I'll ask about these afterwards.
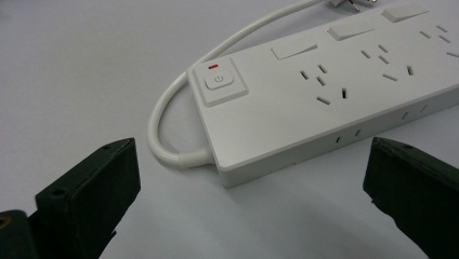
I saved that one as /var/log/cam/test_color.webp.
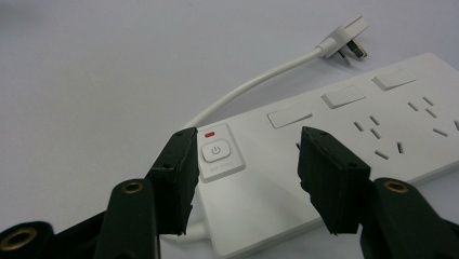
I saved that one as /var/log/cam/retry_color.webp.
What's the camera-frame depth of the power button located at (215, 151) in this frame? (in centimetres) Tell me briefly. It's 15.3cm away.
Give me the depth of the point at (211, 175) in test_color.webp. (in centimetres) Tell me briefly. About 14.4cm from the camera.
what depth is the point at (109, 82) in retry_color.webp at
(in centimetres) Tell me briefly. About 23.9cm from the camera.
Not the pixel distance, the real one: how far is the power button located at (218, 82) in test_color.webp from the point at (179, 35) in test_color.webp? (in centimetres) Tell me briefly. About 11.1cm, straight-line.
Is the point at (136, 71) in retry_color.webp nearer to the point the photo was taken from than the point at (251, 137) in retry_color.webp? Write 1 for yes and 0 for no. 0
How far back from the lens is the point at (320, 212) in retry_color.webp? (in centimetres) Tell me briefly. It's about 8.5cm away.
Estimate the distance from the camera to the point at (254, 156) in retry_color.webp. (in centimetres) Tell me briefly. Maybe 15.1cm.
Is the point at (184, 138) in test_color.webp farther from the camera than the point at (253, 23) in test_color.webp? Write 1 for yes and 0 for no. 0
